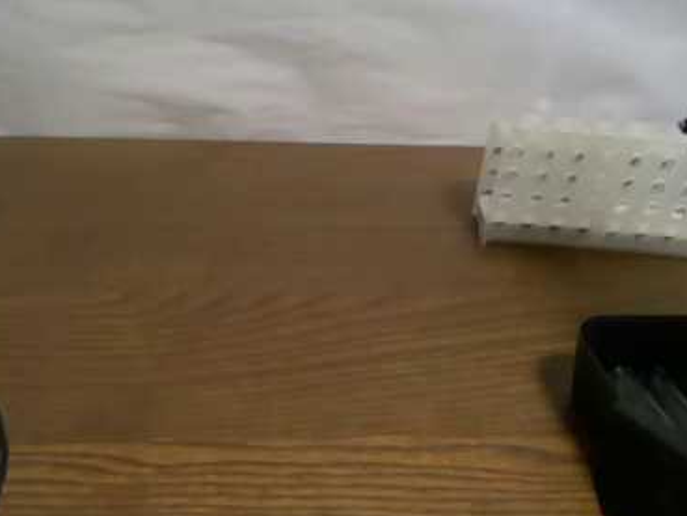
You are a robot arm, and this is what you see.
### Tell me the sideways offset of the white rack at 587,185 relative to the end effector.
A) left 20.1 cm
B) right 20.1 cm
B

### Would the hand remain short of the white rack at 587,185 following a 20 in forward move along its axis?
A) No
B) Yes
A

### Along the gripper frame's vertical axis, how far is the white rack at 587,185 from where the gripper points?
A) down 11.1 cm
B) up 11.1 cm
A

